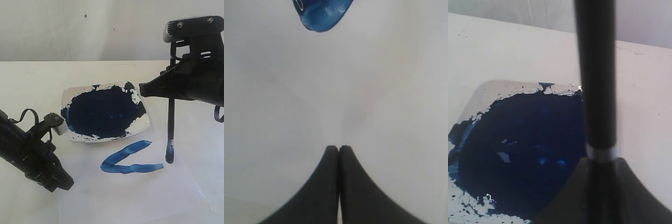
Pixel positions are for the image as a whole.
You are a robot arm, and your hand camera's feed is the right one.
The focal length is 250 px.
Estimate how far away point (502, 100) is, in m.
0.432
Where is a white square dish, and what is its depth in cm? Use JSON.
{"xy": [492, 88], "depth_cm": 45.1}
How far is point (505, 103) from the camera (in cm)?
42.7
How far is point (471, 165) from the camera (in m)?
0.350
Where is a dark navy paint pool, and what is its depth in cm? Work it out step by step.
Pixel: (522, 152)
Endpoints: (475, 197), (558, 95)
Size in pixels = √((558 - 475)² + (197 - 95)²) = 132 px
Actual size ≈ 19.9 cm
Depth = focal length · actual size / size in pixels = 250 · 19.9 / 132 = 37.7 cm
